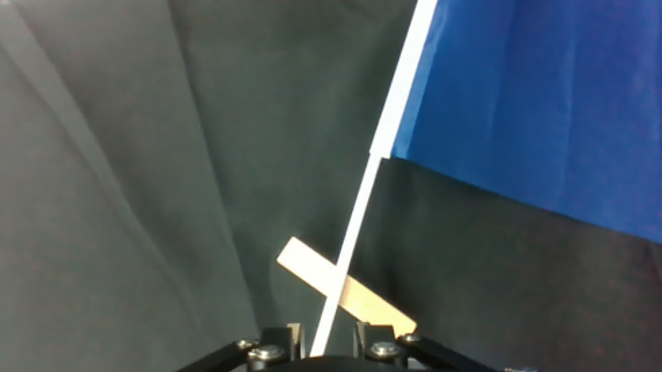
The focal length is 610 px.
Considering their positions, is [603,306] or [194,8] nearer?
[603,306]

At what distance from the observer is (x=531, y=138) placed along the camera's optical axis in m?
0.336

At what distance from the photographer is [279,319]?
32.7 centimetres

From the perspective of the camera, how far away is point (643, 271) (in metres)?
0.326

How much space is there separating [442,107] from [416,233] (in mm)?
70

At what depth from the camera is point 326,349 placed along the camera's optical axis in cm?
32.4

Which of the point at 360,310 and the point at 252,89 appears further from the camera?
the point at 252,89

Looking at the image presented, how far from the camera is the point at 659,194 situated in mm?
331

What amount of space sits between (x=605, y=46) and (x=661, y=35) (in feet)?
0.106

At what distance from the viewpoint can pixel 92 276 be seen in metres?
0.331

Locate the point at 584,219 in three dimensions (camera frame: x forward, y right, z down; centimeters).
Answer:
(32.9, 13.6, 1.8)

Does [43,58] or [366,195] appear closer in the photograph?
[366,195]

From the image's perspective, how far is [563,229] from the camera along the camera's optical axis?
0.329 meters

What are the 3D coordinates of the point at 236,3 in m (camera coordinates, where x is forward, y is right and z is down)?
(0.350, -0.055, -0.105)

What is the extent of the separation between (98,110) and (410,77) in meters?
0.175

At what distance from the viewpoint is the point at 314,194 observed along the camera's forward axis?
33.5 centimetres

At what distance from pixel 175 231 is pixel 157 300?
37 millimetres

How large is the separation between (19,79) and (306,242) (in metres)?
0.186

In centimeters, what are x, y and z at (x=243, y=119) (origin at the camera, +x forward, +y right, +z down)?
(34.1, -4.9, -3.7)

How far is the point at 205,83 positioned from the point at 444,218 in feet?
0.503

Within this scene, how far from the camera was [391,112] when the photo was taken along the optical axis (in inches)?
12.94
